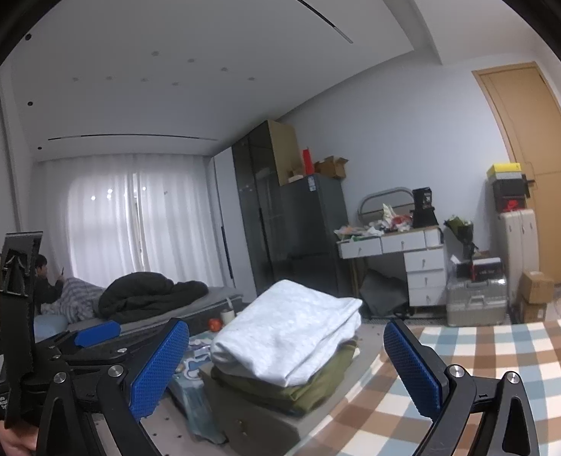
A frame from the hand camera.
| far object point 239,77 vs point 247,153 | Point 247,153. |
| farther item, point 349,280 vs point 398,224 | Point 349,280. |
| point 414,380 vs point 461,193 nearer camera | Point 414,380. |
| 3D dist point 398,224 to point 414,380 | 6.0 ft. |
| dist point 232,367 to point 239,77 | 6.9 ft. |
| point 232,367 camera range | 1.3 ft. |
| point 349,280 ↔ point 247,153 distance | 5.8 ft. |
